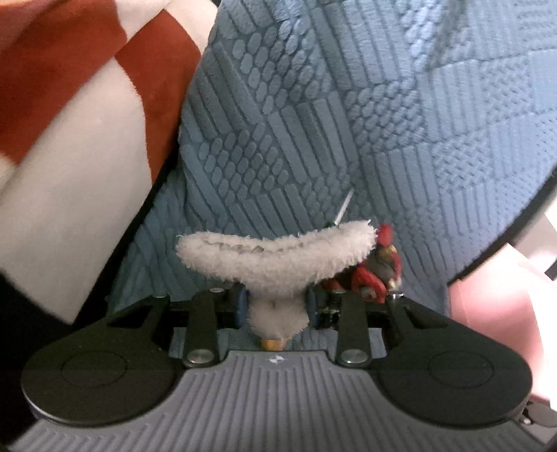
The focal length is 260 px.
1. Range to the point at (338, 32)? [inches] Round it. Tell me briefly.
The point at (338, 32) sits 5 in from the camera.
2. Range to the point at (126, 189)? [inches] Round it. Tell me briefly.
The depth of the point at (126, 189) is 5 in.
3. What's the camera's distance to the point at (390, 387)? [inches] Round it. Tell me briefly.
The range from the camera to the point at (390, 387) is 2 in.
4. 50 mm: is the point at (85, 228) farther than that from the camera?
yes
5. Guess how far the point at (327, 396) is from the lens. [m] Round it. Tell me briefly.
The camera sees the point at (327, 396) at a depth of 0.05 m.
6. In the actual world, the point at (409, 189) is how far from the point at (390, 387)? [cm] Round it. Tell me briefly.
The real-world distance between the point at (409, 189) and the point at (390, 387) is approximately 18 cm.
